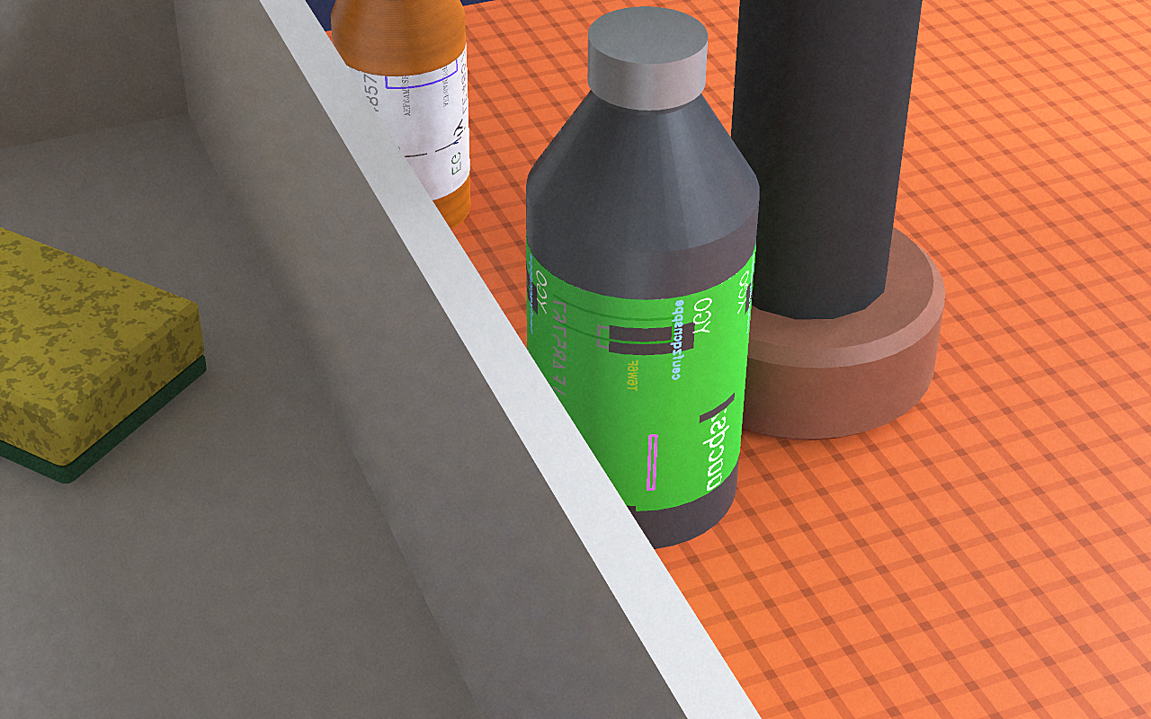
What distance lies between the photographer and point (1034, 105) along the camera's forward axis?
75.1 cm

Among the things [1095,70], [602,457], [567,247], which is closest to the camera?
[567,247]

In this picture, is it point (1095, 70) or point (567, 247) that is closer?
point (567, 247)

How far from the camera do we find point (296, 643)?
1.701 feet

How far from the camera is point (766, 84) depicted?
0.542 meters

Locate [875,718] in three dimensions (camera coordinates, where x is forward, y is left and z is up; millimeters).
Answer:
(503, -77, -93)

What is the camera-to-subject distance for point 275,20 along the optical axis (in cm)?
54.8

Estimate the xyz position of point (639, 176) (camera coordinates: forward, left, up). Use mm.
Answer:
(488, -16, 46)

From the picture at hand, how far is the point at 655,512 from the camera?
0.544m

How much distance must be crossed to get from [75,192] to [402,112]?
131mm

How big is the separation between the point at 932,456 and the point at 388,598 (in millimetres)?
171

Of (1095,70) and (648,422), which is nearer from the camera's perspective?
(648,422)

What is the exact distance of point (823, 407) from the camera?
0.579 m

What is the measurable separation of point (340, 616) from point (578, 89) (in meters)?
0.297

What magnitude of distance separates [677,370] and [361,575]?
4.18 inches

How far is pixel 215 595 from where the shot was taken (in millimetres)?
533

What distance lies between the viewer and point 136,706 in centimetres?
50.1

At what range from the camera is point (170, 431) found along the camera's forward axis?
1.927ft

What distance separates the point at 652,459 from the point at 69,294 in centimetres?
19.3

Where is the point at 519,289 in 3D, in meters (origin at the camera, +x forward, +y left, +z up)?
(0.652, 0.019, 0.023)

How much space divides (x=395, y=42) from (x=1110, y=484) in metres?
0.262

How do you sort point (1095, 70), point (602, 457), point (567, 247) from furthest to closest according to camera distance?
point (1095, 70) > point (602, 457) > point (567, 247)
